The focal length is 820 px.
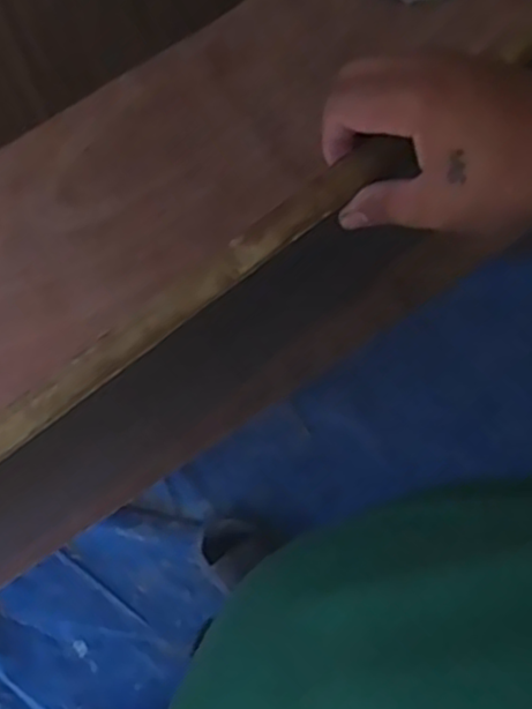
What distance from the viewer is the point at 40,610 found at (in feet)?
4.214

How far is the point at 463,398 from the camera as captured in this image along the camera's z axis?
4.548 ft

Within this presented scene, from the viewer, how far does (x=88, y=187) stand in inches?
30.49

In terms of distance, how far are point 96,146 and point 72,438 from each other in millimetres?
281

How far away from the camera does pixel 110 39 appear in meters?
0.752

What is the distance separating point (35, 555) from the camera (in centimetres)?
70.8

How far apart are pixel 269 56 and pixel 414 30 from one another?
0.488 ft

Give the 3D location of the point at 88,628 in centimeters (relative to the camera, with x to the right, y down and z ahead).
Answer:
(-28.5, 43.9, 128.7)

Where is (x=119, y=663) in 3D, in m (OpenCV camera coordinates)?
(-0.234, 0.491, 1.284)

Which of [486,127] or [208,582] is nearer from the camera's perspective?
[486,127]

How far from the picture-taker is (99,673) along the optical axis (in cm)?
127.5

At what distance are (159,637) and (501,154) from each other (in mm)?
1107

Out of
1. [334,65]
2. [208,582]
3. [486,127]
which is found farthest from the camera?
[208,582]

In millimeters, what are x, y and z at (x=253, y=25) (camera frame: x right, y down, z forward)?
(-14, -334, 836)

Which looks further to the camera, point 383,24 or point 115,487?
point 383,24

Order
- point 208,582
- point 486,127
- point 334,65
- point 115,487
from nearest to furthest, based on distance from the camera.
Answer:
point 486,127 → point 115,487 → point 334,65 → point 208,582

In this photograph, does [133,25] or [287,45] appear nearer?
[133,25]

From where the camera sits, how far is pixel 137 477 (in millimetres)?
740

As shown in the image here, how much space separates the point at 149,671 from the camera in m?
1.286

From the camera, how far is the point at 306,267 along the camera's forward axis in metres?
0.774

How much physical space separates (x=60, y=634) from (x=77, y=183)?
806mm

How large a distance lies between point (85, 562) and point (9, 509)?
63.9 centimetres

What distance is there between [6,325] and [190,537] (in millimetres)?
678
